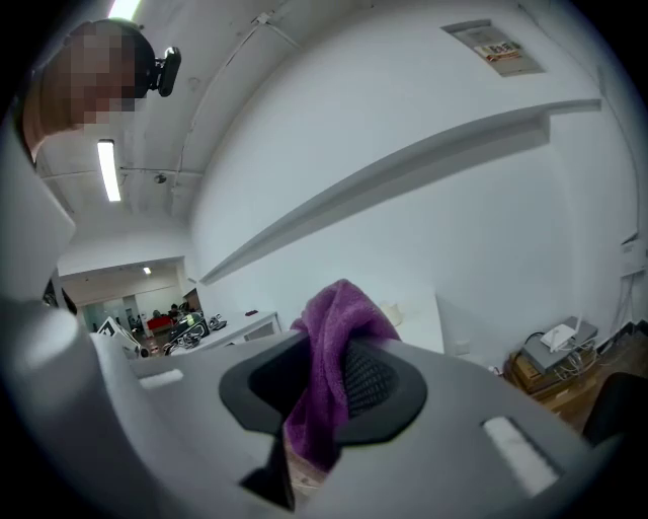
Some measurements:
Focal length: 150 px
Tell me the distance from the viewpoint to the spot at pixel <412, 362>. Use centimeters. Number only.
6.0

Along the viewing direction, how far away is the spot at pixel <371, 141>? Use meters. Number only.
0.626

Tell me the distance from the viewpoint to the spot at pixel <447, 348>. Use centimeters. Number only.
67.3

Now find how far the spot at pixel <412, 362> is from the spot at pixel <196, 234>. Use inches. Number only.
131.3

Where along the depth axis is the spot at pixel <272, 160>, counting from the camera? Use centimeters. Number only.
102.3

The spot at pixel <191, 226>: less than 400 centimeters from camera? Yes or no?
yes

